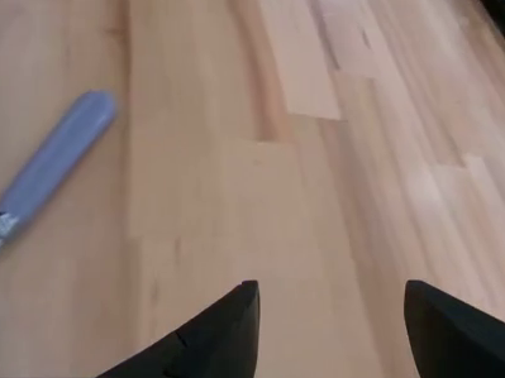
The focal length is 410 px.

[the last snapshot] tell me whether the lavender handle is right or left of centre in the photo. left
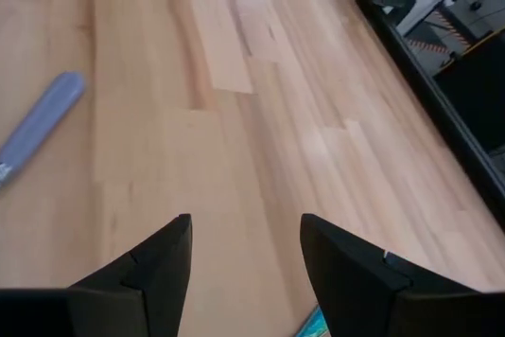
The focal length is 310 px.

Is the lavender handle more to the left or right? left
